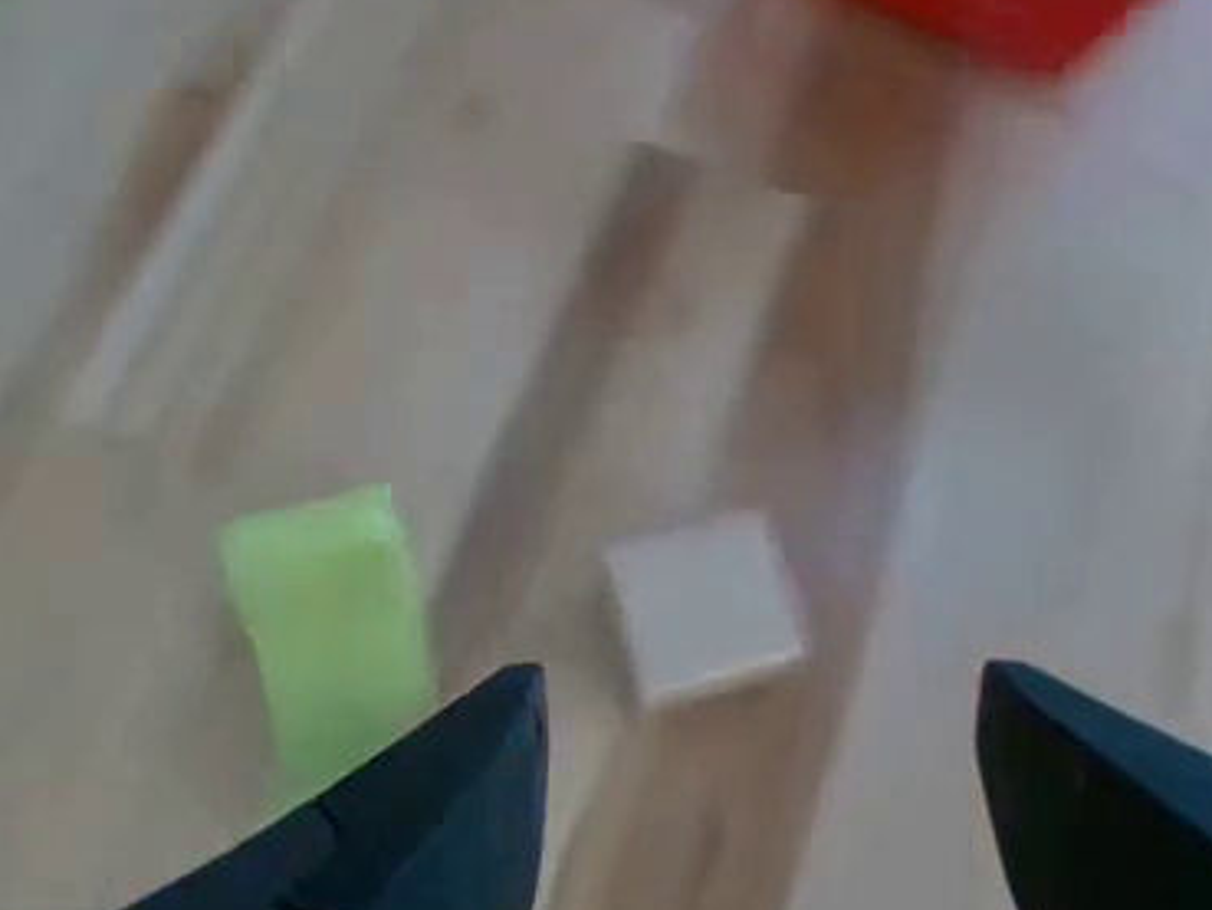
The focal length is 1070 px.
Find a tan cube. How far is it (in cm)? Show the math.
Location: (704, 609)
Opposite edges: (612, 636), (792, 586)
Size in the image = sqrt((792 - 612)^2 + (636 - 586)^2) = 187 px
Real size ≈ 3.4 cm
Distance = focal length * real size / size in the image = 1070 * 3.4 / 187 = 19.5 cm
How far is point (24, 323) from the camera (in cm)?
22.6
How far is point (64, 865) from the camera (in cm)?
19.6
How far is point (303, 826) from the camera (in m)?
0.071
